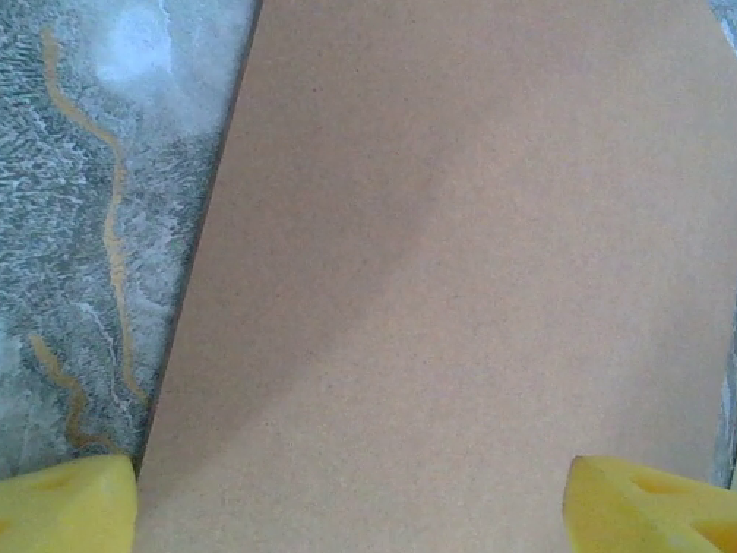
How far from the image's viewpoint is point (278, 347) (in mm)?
114

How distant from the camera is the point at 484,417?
0.16 metres

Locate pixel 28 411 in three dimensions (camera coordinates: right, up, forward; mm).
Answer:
(-51, -20, 84)

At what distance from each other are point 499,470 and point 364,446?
0.06 m

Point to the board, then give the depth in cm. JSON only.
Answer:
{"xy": [452, 214], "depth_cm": 14.9}

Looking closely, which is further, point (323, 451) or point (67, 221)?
point (323, 451)

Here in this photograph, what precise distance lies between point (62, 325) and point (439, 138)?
96 millimetres

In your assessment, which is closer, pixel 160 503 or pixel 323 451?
pixel 160 503

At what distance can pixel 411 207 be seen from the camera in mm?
138

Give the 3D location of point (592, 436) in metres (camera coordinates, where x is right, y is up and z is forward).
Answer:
(0.081, -0.058, 0.212)

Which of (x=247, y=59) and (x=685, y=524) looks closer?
(x=685, y=524)

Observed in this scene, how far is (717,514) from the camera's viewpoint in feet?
0.23

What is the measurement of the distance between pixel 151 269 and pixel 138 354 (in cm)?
1.4

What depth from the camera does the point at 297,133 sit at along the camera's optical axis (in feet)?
0.37

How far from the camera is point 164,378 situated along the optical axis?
97 mm

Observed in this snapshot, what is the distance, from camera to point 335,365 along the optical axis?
125 millimetres

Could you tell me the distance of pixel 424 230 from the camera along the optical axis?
0.14 metres

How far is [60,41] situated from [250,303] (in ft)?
0.17
